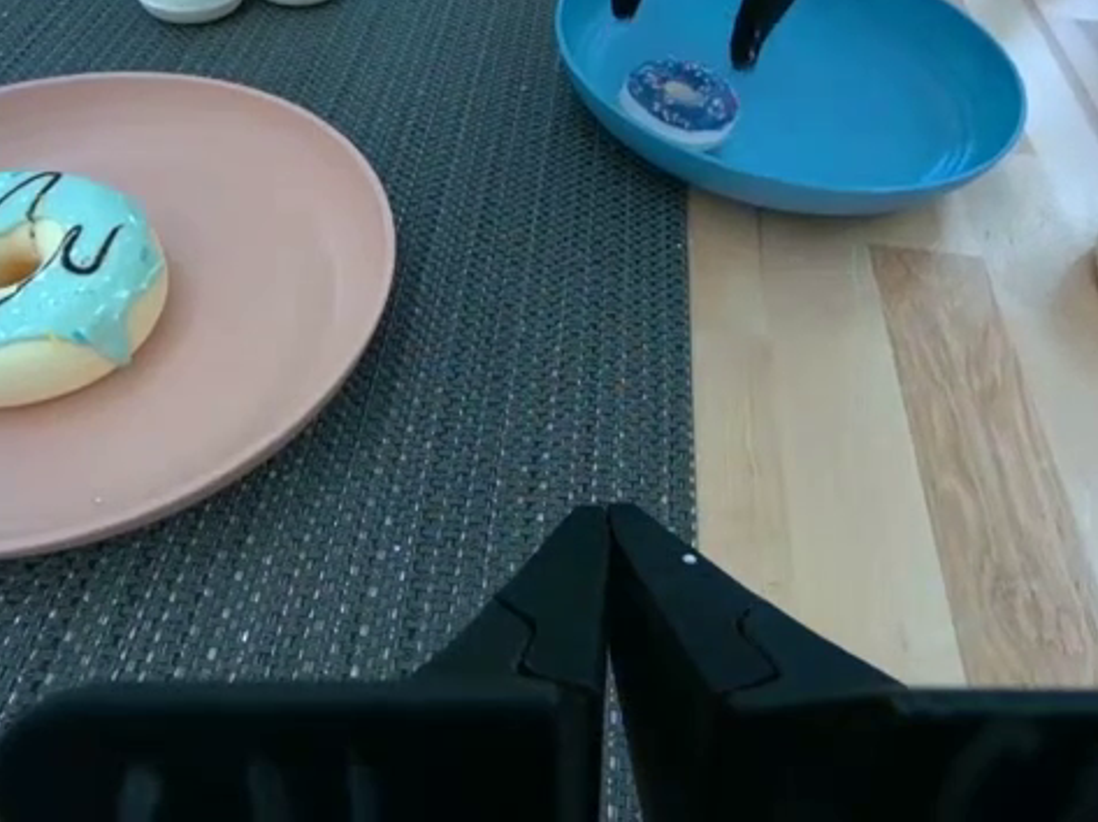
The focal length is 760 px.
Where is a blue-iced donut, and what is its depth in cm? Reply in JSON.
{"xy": [678, 98], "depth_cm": 28.8}
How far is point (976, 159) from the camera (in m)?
0.28
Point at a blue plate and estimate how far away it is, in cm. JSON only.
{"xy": [885, 94], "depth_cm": 33.3}
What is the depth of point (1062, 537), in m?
0.21
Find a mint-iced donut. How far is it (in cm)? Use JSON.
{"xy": [8, 284], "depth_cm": 21.0}
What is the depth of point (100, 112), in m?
0.26
